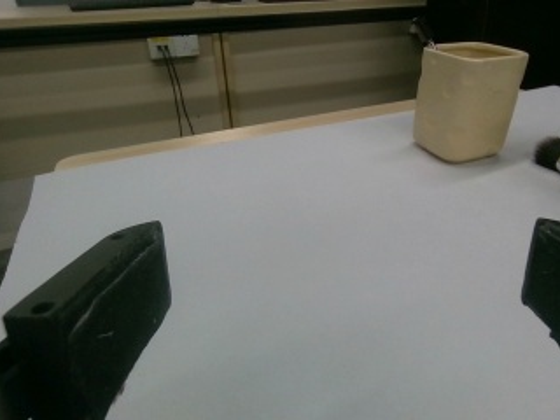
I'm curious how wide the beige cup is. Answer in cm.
Approximately 9.8 centimetres.
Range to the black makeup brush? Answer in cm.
Approximately 38.7 centimetres.
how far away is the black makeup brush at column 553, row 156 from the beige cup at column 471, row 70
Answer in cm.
Approximately 13.0 centimetres.
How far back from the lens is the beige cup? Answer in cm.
Approximately 35.1 centimetres.
